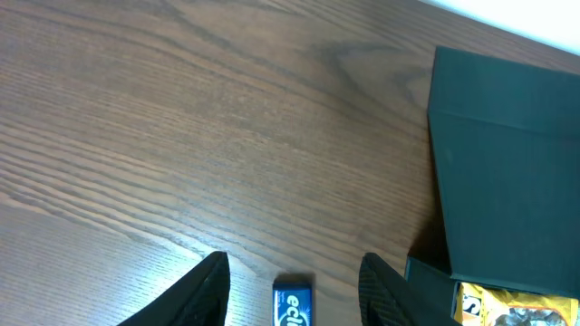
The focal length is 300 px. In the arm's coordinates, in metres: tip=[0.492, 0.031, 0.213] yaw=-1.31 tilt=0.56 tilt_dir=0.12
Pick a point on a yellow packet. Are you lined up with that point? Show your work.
Yellow packet: at (488, 307)
Where the gripper would land: (272, 215)
Offset right in the image ≈ 0.193 m
Offset up in the image ≈ -0.078 m
Image right, in the arm's axes = (cos(yaw), sin(yaw)) = (cos(-1.31), sin(-1.31)) = (0.258, -0.966)
Image up, in the arm's axes = (-sin(yaw), cos(yaw)) = (0.966, 0.258)
Move = offset right * image right + offset up * image up = 0.193 * (0.258, -0.966) + (-0.078) * (0.966, 0.258) = (-0.026, -0.207) m
New position = tip + move = (0.492, 0.031) + (-0.026, -0.207) = (0.466, -0.176) m
Length of the move = sqrt((-0.026)^2 + (-0.207)^2) = 0.209 m
Lined up (within 0.02 m)? 0.209 >= 0.02, so no
